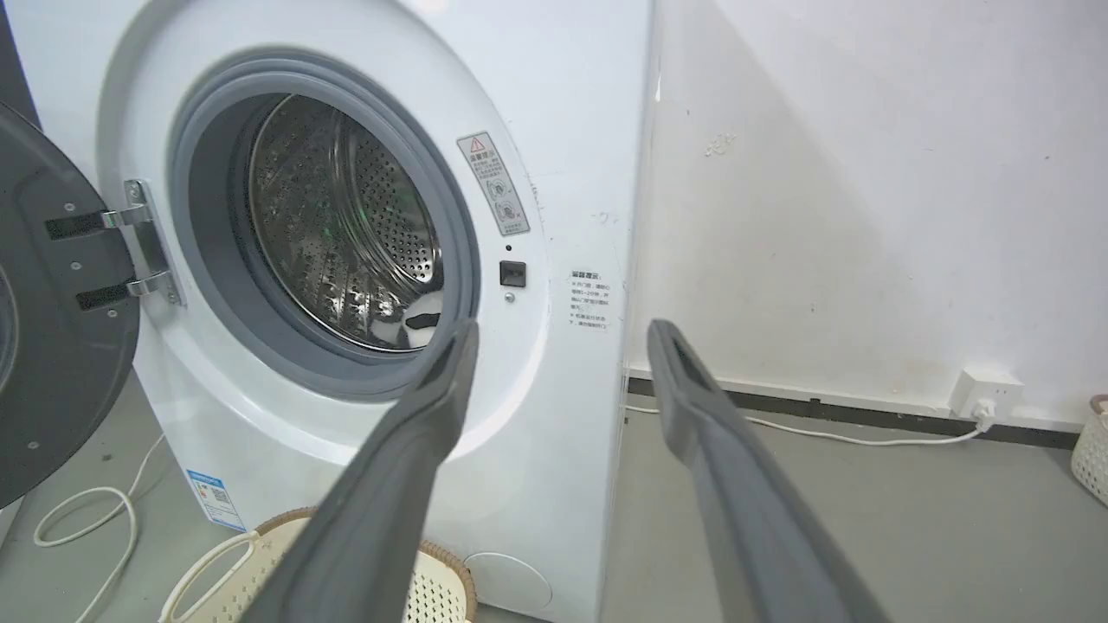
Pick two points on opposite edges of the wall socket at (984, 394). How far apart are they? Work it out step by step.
Actual size ≈ 13.5 cm
Edges: (952, 391), (1021, 399)
Size in the image = √((1021 − 952)² + (399 − 391)²) = 69 px
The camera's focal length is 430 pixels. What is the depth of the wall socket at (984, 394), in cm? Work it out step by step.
Depth = focal length × actual size / size in the image = 430 × 13.5 / 69 = 84.1 cm
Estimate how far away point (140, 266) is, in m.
0.47
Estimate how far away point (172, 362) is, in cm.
52.6
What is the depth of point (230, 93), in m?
0.38
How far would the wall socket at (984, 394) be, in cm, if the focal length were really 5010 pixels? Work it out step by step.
Depth = focal length × actual size / size in the image = 5010 × 13.5 / 69 = 980.2 cm
